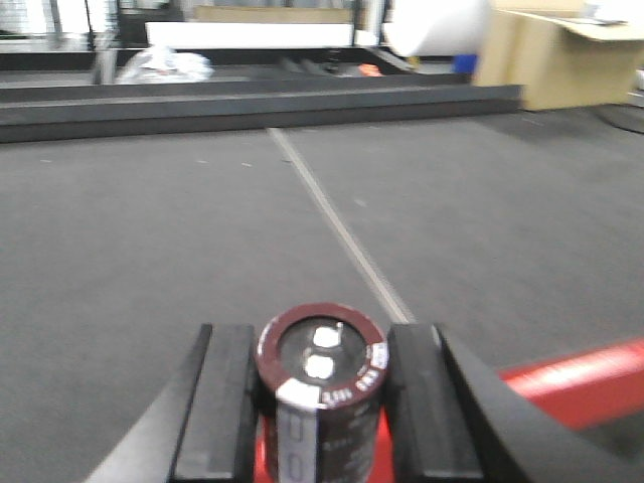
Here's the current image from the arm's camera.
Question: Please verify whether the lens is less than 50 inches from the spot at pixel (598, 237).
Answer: yes

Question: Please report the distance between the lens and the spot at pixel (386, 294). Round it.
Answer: It's roughly 26 inches from the lens.

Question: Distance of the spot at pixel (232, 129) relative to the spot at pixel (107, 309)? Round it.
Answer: Estimated: 24 inches.

